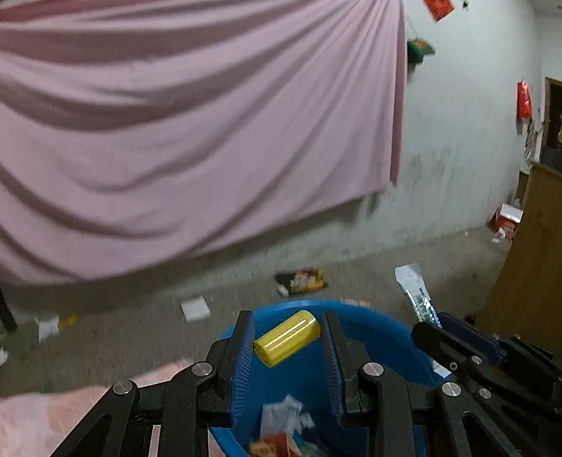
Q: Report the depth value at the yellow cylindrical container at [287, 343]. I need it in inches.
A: Maybe 4.4 inches.
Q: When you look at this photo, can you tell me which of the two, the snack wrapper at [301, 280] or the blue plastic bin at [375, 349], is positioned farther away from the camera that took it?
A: The snack wrapper is deeper.
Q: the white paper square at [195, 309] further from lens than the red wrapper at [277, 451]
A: yes
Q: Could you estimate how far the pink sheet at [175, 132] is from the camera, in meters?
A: 0.723 meters or so.
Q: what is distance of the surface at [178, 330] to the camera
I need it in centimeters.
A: The surface at [178, 330] sits about 83.4 centimeters away.
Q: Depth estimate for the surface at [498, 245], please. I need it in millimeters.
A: The depth is 1602 millimeters.
